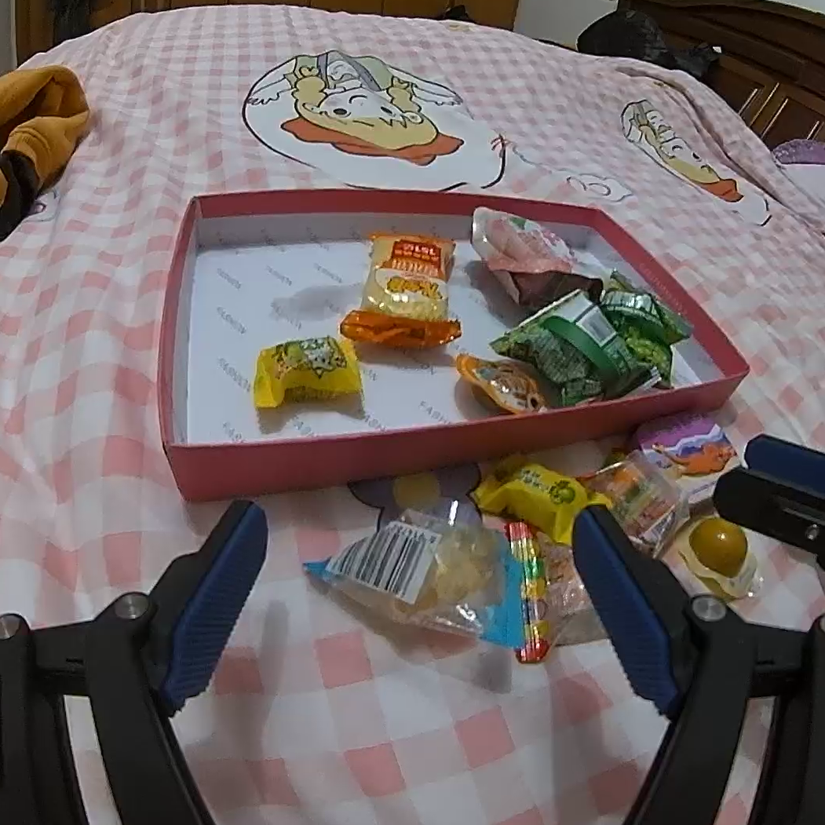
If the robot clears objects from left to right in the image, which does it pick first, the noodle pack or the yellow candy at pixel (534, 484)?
the noodle pack

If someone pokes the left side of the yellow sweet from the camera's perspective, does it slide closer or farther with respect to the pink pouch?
closer

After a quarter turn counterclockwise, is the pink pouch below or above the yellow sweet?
above

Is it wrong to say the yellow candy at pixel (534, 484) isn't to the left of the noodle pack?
no

